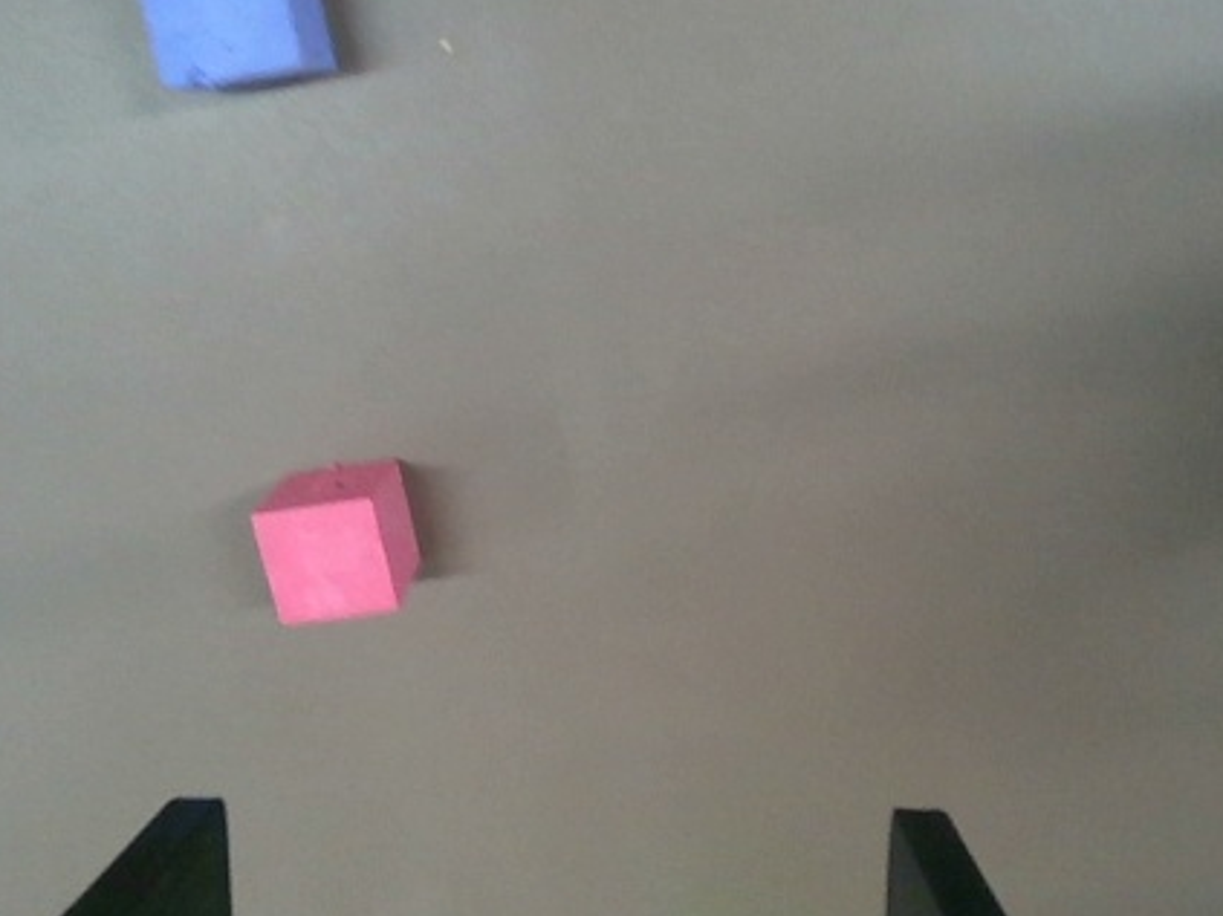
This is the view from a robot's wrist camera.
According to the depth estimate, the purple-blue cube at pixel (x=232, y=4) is 465 millimeters from the camera.
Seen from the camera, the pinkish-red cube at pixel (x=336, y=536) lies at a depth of 536 millimeters.
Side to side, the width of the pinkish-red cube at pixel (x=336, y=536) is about 74 millimeters.
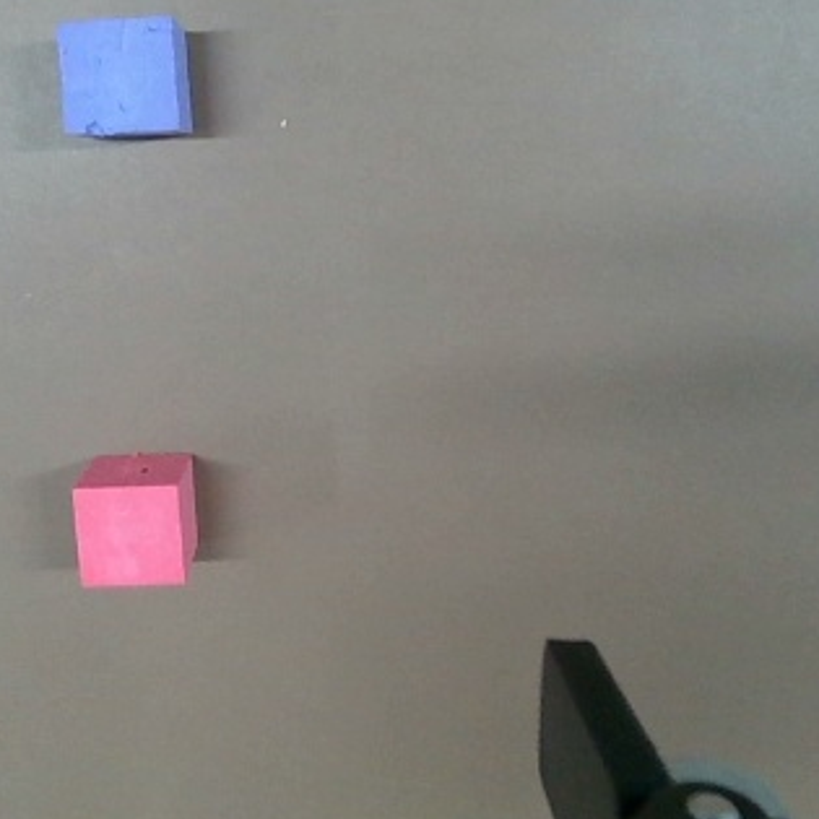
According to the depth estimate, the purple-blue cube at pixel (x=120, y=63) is 528 millimeters from the camera.
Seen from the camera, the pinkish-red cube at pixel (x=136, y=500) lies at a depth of 564 millimeters.
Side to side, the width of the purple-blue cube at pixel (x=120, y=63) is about 64 millimeters.
